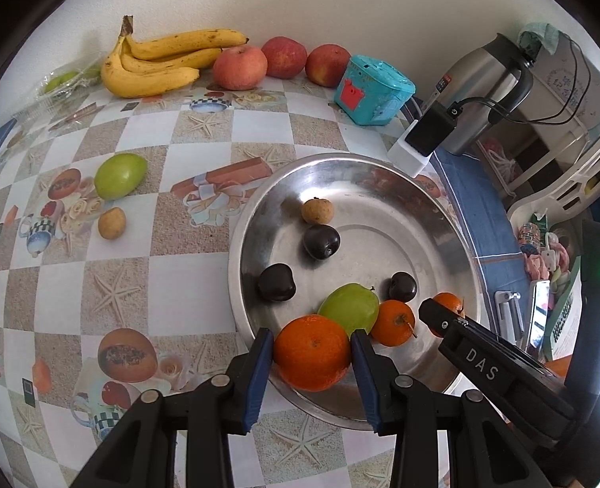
Say which is more distant from the camera: point (x=137, y=178) or point (x=475, y=370).
point (x=137, y=178)
If I drew a straight line from the orange at (x=311, y=351) to point (x=477, y=364), how long would it be in cm? Just the number.
7.7
Distance of point (x=216, y=314) from the lens in cm? Just the number.
16.1
